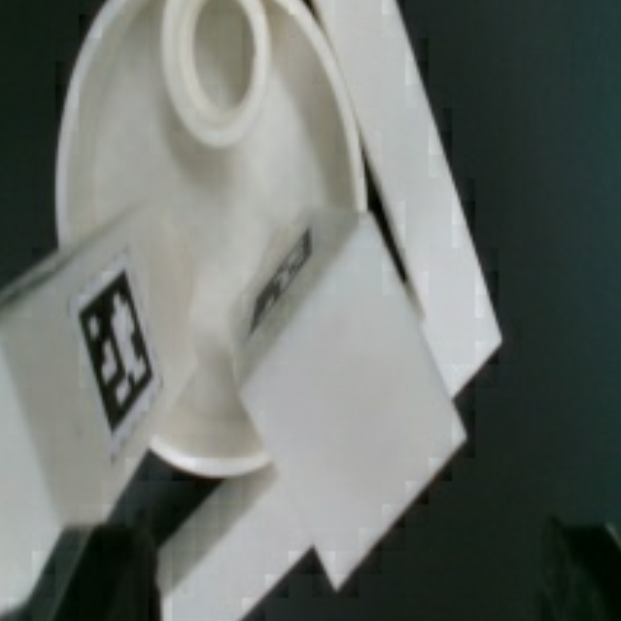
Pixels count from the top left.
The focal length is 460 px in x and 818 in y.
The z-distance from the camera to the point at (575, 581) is 7.3 cm.
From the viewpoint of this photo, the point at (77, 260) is 11.9 cm away.
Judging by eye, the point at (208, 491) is 20.1 cm from the camera.
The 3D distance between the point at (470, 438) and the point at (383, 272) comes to 12.6 cm.
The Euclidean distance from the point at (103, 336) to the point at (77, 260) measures 1.3 cm.
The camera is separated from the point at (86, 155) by 16.3 cm.
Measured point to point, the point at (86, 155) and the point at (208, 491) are 9.0 cm apart.
